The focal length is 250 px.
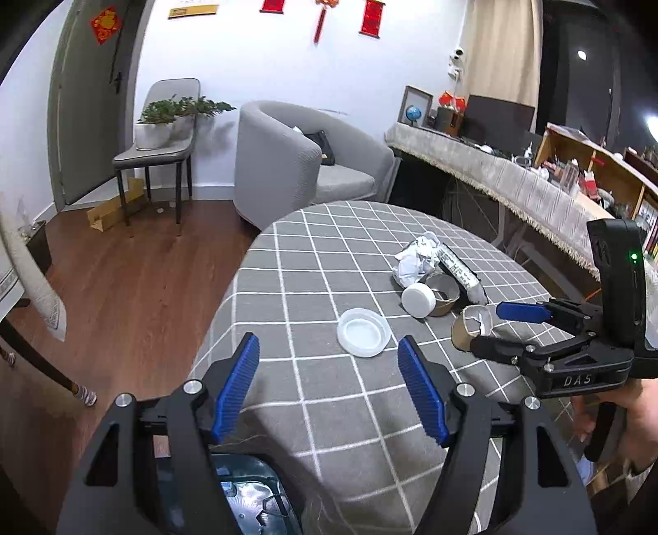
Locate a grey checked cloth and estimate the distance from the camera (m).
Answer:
(320, 262), 0.254 m

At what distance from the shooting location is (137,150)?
904mm

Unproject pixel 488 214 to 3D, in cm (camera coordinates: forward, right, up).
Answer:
(129.1, 99.0, 35.8)

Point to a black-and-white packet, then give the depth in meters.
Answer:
(459, 269), 0.224 meters

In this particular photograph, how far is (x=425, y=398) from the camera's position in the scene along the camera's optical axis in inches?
3.09

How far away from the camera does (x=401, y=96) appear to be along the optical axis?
1.374 meters

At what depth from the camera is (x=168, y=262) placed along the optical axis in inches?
37.53

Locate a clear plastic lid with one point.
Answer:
[364,332]

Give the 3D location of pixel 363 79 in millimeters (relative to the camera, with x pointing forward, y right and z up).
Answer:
(1260, 236, 1236)

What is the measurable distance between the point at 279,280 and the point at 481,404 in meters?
0.185

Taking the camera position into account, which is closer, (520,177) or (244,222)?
(520,177)

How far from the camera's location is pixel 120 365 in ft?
1.768

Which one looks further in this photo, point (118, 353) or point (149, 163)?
point (149, 163)

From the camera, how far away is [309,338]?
0.577 feet

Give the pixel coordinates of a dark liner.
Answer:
(251, 494)

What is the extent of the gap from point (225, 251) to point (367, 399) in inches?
42.57

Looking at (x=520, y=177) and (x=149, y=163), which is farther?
(x=149, y=163)

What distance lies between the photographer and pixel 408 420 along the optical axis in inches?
5.27

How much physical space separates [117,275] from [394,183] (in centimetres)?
160.9

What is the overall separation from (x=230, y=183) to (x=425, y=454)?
1.691m

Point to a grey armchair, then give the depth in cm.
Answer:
(303, 159), 79.0 cm

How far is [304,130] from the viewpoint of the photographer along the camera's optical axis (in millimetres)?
1268

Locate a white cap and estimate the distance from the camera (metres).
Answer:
[419,300], 0.205 metres
